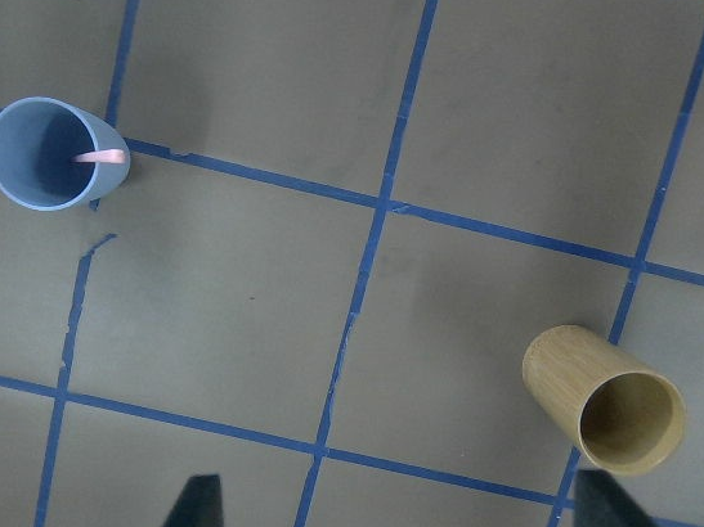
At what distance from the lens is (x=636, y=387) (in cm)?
46.2

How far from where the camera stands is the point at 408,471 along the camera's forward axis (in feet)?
1.839

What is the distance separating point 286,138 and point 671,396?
0.358 metres

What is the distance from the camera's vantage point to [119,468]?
1.829ft

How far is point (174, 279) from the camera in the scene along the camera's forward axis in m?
0.532

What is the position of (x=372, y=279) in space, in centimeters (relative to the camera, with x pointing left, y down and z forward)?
(-1.8, 1.4, 53.4)

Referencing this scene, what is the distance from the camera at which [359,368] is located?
1.790 ft

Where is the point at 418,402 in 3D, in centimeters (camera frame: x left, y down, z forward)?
(-6.2, 12.9, 55.1)

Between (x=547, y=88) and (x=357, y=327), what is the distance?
0.264 m

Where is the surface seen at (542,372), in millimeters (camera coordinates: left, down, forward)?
(-155, 89, 488)

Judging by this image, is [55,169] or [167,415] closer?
[55,169]

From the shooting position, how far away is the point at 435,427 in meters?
0.554

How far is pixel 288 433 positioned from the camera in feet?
1.818

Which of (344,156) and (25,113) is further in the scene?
(344,156)

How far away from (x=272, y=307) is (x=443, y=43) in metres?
0.271

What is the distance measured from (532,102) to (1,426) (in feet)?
1.835

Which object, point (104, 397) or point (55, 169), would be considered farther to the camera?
point (104, 397)

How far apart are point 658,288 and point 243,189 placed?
0.379 m

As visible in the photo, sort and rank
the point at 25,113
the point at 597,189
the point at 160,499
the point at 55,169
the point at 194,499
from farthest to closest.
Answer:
1. the point at 160,499
2. the point at 597,189
3. the point at 55,169
4. the point at 25,113
5. the point at 194,499

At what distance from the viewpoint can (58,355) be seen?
0.541m

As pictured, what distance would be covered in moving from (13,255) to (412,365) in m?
0.369

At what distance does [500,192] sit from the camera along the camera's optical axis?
52.3 cm

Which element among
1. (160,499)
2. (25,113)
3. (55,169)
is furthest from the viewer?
(160,499)
